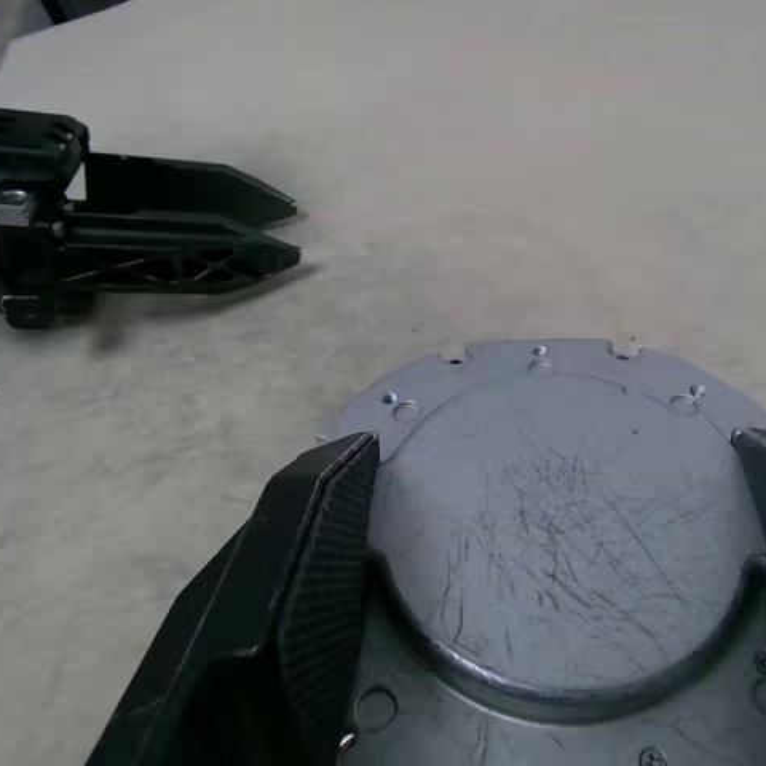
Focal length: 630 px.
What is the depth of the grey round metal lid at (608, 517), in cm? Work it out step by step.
True size ≈ 5.8 cm
Edges: (372, 517), (755, 517)
Size in pixels = 755 - 372 = 383 px
Distance = focal length × true size / size in pixels = 630 × 5.8 / 383 = 9.5 cm
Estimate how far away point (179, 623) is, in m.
0.061
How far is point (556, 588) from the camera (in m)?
0.087
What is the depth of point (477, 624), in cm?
8.3
